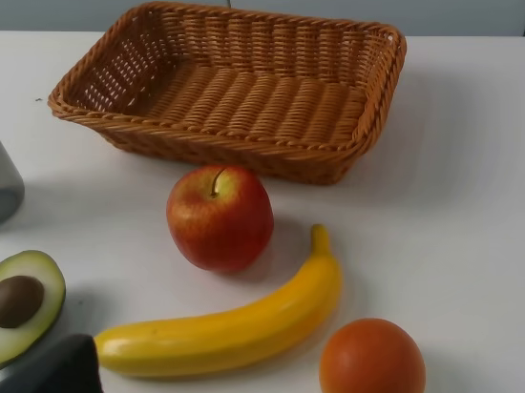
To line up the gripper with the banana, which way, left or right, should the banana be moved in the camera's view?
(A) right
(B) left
(A)
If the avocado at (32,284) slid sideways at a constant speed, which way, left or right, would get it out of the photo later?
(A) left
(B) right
(B)
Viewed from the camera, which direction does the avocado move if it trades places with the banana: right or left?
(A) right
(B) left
(A)
